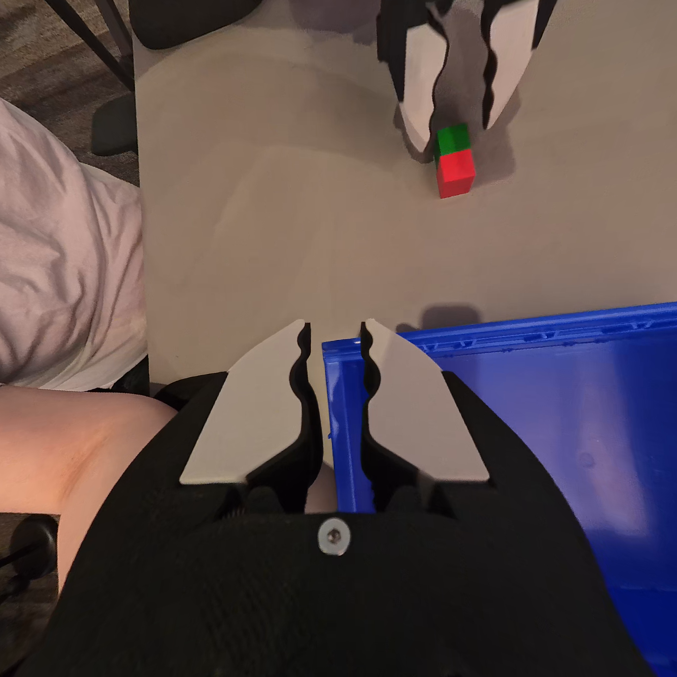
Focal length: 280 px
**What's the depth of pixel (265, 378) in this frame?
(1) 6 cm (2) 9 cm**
(2)

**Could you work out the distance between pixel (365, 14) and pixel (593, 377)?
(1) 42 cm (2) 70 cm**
(1)

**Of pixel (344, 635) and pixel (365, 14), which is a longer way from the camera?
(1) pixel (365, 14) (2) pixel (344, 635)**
(1)

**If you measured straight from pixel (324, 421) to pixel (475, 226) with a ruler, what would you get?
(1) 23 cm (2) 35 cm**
(1)

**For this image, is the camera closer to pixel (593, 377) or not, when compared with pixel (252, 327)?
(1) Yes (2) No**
(1)

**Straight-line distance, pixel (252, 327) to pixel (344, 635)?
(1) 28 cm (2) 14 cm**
(1)

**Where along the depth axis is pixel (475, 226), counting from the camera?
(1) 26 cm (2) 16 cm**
(1)

